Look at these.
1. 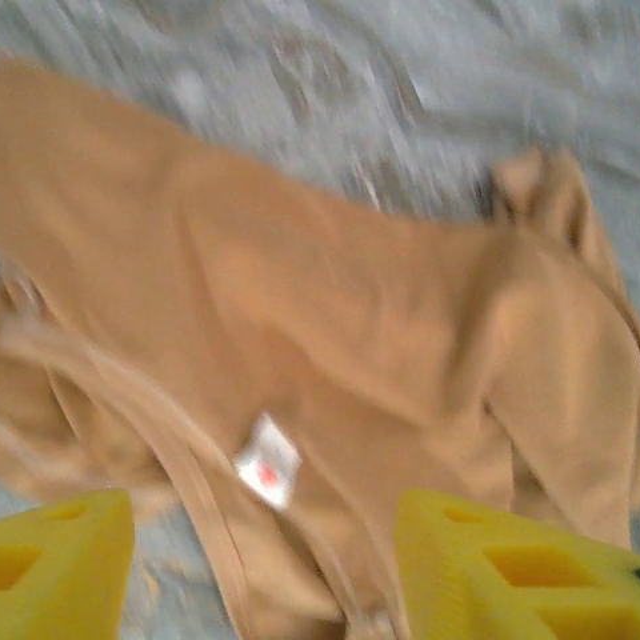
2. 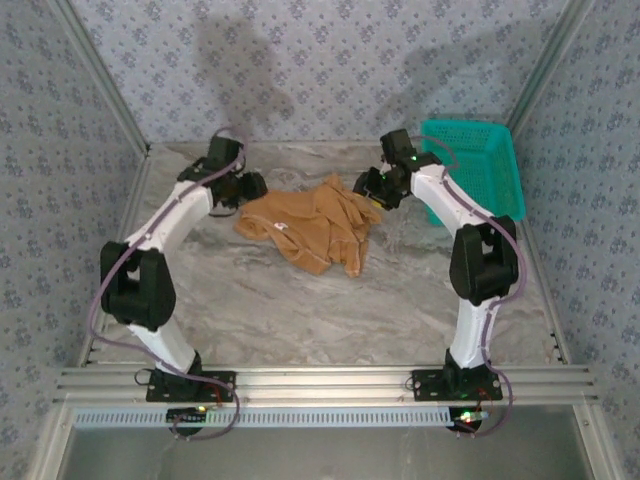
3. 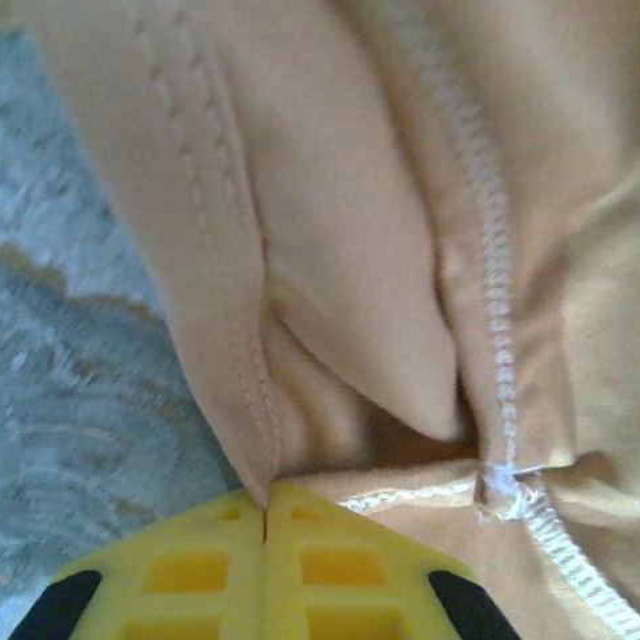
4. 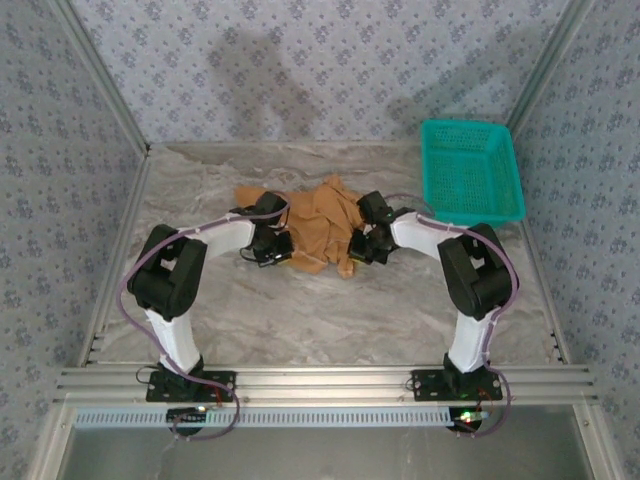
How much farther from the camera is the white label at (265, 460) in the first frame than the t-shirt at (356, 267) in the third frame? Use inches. 5.7 inches
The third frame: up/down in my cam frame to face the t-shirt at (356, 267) up
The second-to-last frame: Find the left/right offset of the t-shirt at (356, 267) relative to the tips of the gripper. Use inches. right by 0.6 inches
